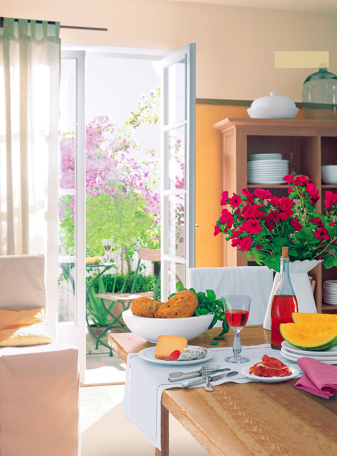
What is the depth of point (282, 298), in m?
1.366
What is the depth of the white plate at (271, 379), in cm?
106.3
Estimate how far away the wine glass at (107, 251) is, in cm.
482.4
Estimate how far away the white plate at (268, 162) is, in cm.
334.4
